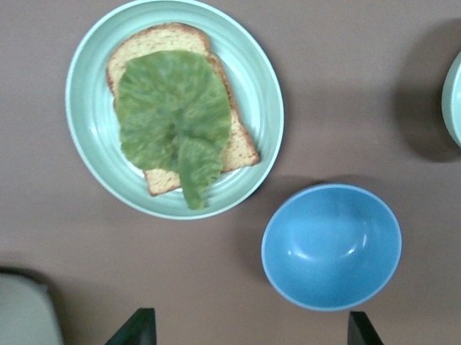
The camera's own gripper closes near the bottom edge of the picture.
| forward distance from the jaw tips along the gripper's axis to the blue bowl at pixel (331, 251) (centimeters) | 20.7 |
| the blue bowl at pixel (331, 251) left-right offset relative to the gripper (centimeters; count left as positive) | -7.6 |
